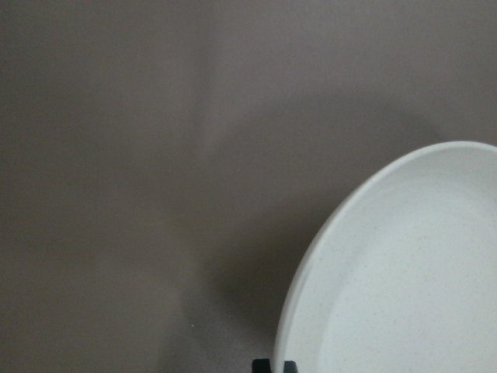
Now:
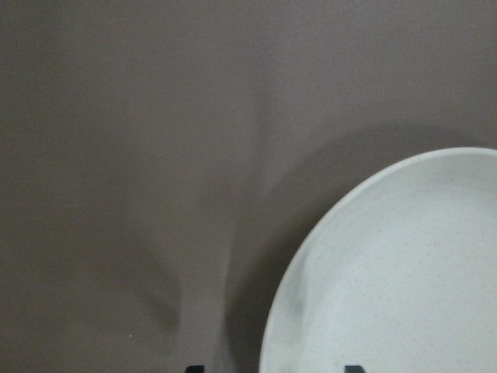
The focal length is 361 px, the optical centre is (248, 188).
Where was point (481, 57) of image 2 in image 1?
[476, 89]
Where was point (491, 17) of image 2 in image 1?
[486, 55]
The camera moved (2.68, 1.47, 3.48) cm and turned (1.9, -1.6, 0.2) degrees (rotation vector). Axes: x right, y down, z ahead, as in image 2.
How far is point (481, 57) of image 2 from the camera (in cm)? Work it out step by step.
Same point in image 1: (476, 89)
Lens distortion: small
Without the rotation = (476, 89) rotated by (-1.9, 1.6, -0.2) degrees = (488, 99)
Disparity in y = 99 − 57 = 42 px
Pixels from centre = 99 − 188 = -89 px
Depth = (focal length × move down − pixels from centre × move ahead) ÷ disparity = (361 × 1.47 − (-89) × 3.48) ÷ 42 = (530.67 − (-309.72)) ÷ 42 = 840.39 ÷ 42 = 20.0 cm
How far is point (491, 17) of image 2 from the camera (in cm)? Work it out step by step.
Same point in image 1: (486, 55)
Lens distortion: small
Without the rotation = (486, 55) rotated by (-1.9, 1.6, -0.2) degrees = (497, 65)
Disparity in y = 65 − 17 = 48 px
Pixels from centre = 65 − 188 = -123 px
Depth = (focal length × move down − pixels from centre × move ahead) ÷ disparity = (361 × 1.47 − (-123) × 3.48) ÷ 48 = (530.67 − (-428.04)) ÷ 48 = 958.71 ÷ 48 = 20.0 cm
